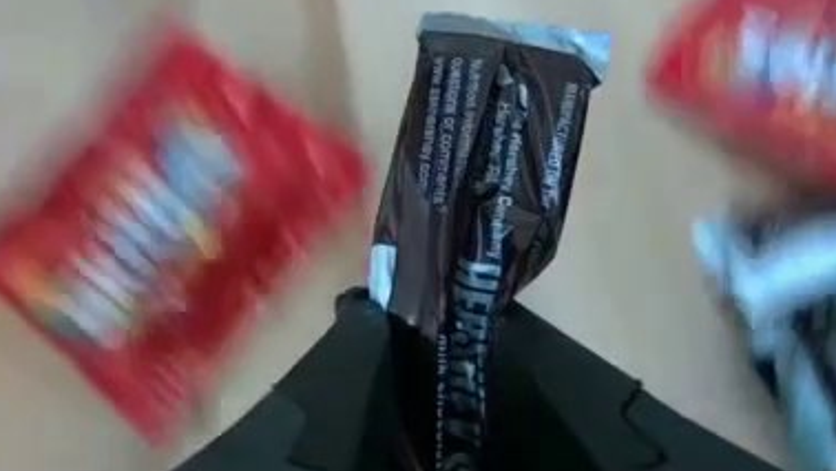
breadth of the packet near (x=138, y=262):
81 mm.
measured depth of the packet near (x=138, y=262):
171 mm.
